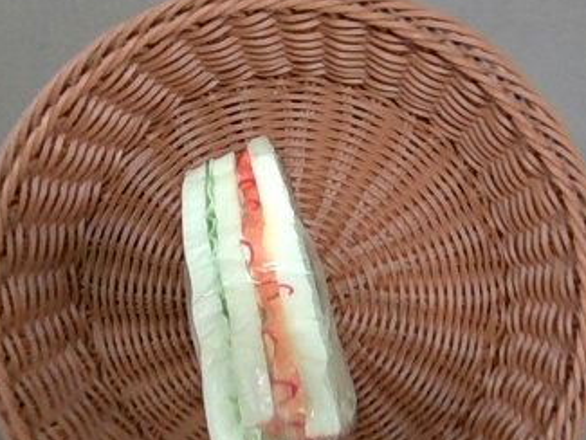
How far do you reckon point (559, 240) is from point (267, 296)?
1. 14.2 centimetres 2. 27.7 centimetres 3. 3.8 centimetres 4. 7.3 centimetres
1
In terms of distance to the camera, which is greater: point (240, 166) or point (343, 341)?
1. point (343, 341) 2. point (240, 166)
1
Along the viewing direction, how far away is point (563, 417)?
1. 53.0 centimetres 2. 30.8 centimetres
2
Tell me if point (87, 365) is farther away than point (267, 296).
1. Yes 2. No
1
Tell me how far into the scene point (83, 291) sits, measured from the camera.
1. 21.5 centimetres 2. 61.0 centimetres 3. 102.7 centimetres 4. 36.2 centimetres
4
Estimate depth: point (559, 240).
1. 31.6 centimetres 2. 5.6 centimetres 3. 17.7 centimetres 4. 9.9 centimetres
1
